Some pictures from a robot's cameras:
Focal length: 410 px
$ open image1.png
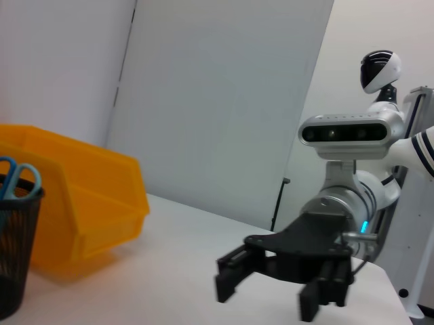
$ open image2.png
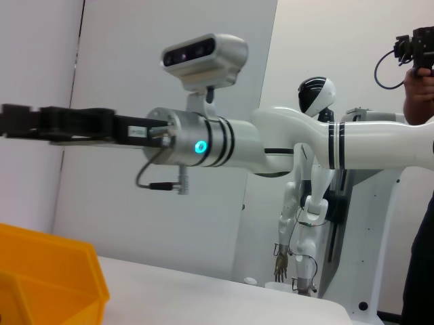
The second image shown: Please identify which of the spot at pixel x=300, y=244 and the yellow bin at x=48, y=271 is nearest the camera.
The yellow bin at x=48, y=271
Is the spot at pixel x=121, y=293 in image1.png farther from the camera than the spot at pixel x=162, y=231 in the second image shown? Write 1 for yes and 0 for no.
0
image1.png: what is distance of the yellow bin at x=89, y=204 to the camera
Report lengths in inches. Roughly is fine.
22 in
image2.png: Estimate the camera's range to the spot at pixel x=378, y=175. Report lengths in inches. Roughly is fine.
79 in
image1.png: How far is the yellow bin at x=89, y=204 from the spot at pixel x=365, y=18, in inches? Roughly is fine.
98 in
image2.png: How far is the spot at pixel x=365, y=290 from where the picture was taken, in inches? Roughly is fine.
81 in
